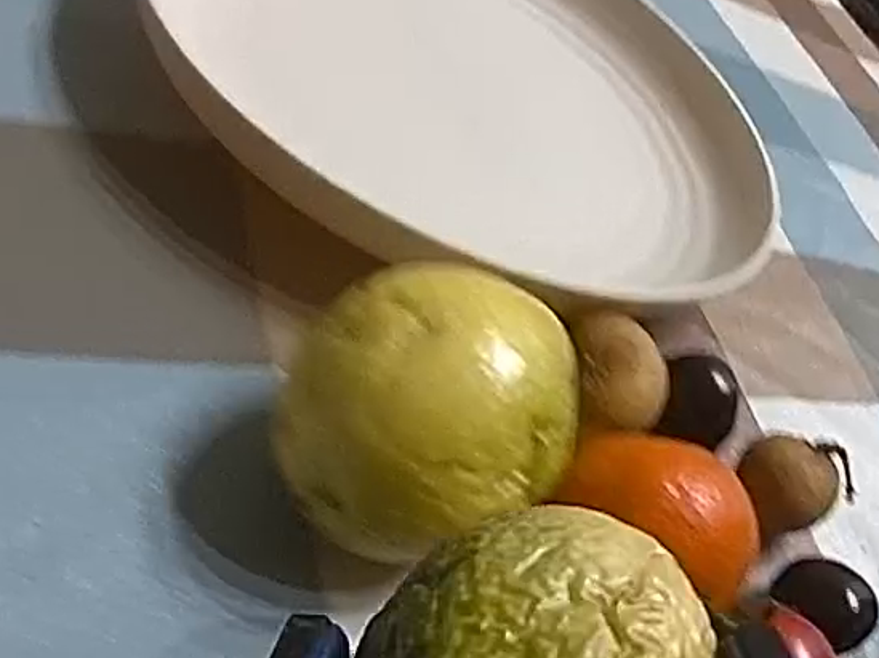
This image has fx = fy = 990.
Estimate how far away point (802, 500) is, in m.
0.23
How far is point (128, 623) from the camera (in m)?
0.15
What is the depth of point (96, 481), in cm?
16.4
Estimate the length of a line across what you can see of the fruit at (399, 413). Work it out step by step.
Actual size ≈ 5.3 cm
Edges: (279, 469), (566, 336)
Apparent size = sqrt((566 - 279)^2 + (469 - 336)^2) = 316 px
